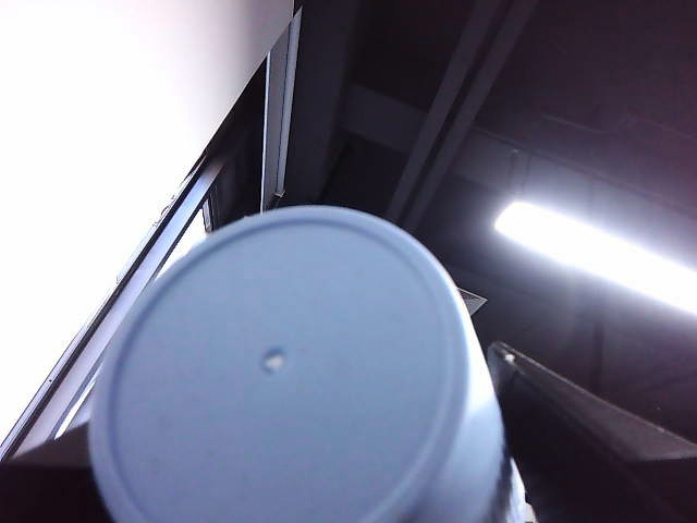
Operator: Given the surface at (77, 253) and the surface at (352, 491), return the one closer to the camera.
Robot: The surface at (352, 491).
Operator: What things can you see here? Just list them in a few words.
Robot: Pale round-ended object, tube light, dark ceiling, beams, window-like frame
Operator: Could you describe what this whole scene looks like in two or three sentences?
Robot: A pale bluish, round-ended object with a small mark at its center fills the foreground, seen from below. Behind it is a dark ceiling with beams and a bright tube-shaped light on the right. The upper left is washed out in white, with the edge of what looks like a window frame below it.
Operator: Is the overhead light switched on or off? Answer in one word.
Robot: On
